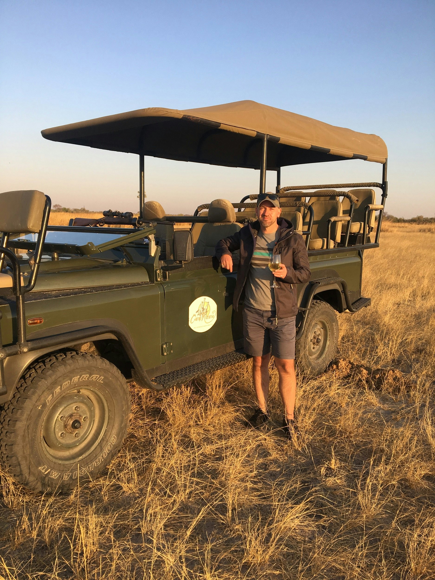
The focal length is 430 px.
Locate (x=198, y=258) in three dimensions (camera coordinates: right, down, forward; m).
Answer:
(-0.15, -0.25, 3.50)

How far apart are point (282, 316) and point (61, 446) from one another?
75.8 inches

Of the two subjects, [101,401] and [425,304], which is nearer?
[101,401]

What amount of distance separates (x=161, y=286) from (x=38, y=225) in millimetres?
1056

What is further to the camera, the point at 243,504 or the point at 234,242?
the point at 234,242

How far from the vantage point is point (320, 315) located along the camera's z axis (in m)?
4.96

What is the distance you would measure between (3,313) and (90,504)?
4.13ft

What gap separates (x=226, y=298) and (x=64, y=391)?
1.66 m

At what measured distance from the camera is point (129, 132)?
14.3ft

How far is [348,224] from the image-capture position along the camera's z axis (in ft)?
18.0

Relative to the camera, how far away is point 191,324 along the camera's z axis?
346cm

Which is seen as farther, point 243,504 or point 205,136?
point 205,136

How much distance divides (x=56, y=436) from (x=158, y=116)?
221 centimetres

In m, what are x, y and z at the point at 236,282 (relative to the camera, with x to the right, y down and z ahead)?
(0.17, -0.06, 3.82)

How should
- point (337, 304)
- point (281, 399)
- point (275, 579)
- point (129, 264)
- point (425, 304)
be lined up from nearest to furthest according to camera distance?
point (275, 579)
point (129, 264)
point (281, 399)
point (337, 304)
point (425, 304)

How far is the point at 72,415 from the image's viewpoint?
2734mm

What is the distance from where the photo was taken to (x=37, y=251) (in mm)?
2471

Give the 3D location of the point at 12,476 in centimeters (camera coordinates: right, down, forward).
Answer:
(-117, 106, 246)

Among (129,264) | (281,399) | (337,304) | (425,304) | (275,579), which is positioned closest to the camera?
(275,579)

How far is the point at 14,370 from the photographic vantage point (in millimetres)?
2359

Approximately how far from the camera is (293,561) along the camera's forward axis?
88.0 inches

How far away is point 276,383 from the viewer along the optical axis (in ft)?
15.1

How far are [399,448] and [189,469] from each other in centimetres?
157
